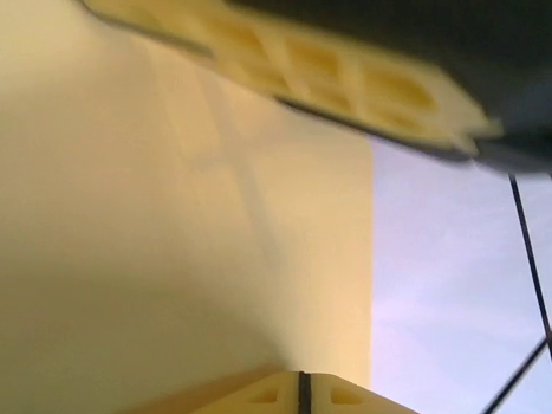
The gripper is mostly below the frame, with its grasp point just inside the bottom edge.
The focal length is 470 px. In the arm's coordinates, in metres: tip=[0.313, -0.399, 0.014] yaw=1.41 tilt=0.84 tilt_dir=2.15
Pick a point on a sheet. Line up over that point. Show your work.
Sheet: pixel (135, 237)
Spot straight below the gripper: (289, 392)
Offset right in the picture ≈ -0.033 m
Offset up in the picture ≈ 0.031 m
Picture right, in the arm's axes = (cos(yaw), sin(yaw)) = (cos(1.41), sin(1.41)) = (0.160, 0.987)
Picture up, in the arm's axes = (-sin(yaw), cos(yaw)) = (-0.987, 0.160)
Move = offset right × picture right + offset up × picture up = -0.033 × (0.160, 0.987) + 0.031 × (-0.987, 0.160) = (-0.036, -0.028) m
Goal = tip + move = (0.313, -0.399) + (-0.036, -0.028) = (0.277, -0.427) m
Length of the move = √((-0.036)² + (-0.028)²) = 0.046 m
Lined up before the move (within 0.02 m)? 0.046 ≥ 0.02, so no
